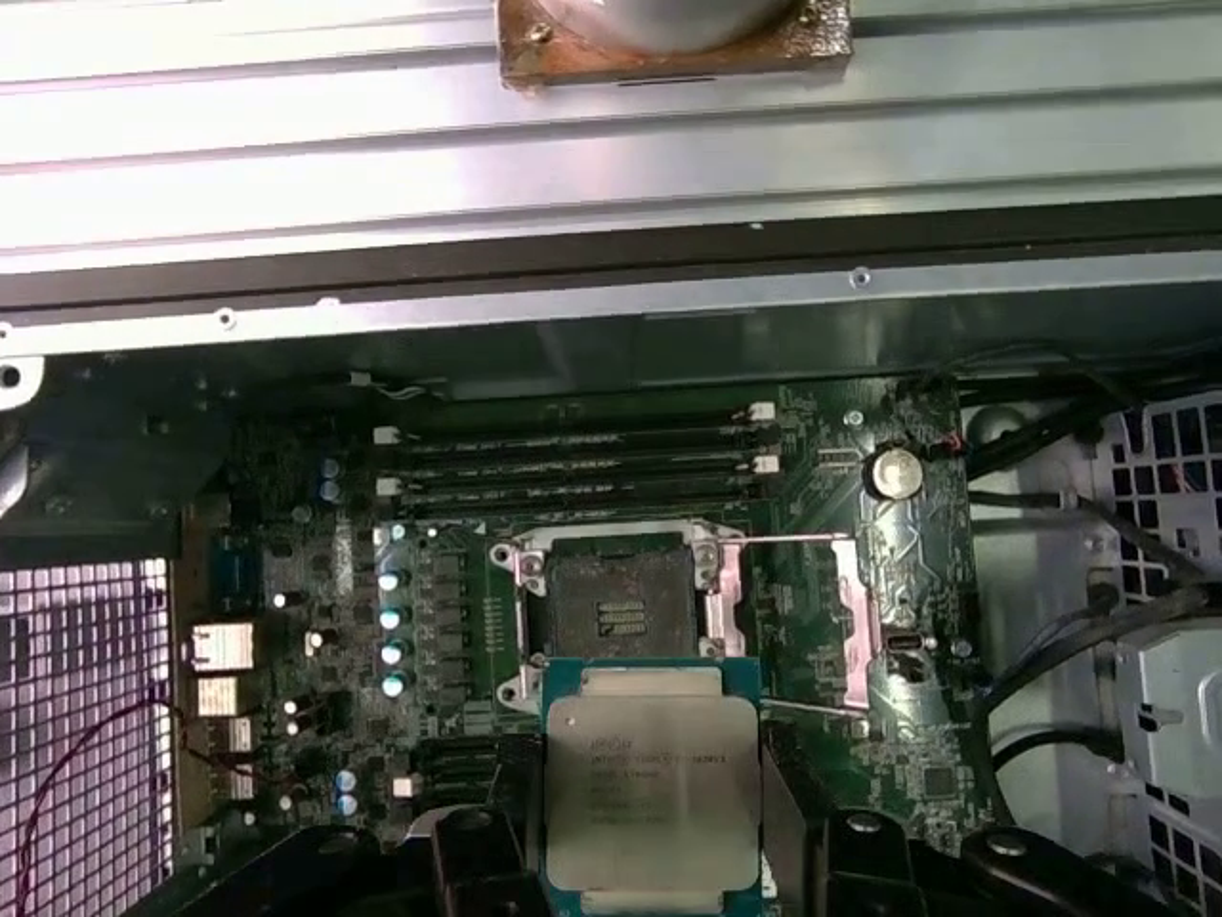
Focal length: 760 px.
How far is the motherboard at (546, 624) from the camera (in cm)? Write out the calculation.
True size ≈ 29.9 cm
Edges: (193, 634), (974, 614)
Size in pixels = √((974 - 193)² + (634 - 614)²) = 781 px
Distance from the camera = focal length × true size / size in pixels = 760 × 29.9 / 781 = 29.1 cm
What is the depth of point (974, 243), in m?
0.160
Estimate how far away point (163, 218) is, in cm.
33.9
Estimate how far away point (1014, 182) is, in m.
0.332
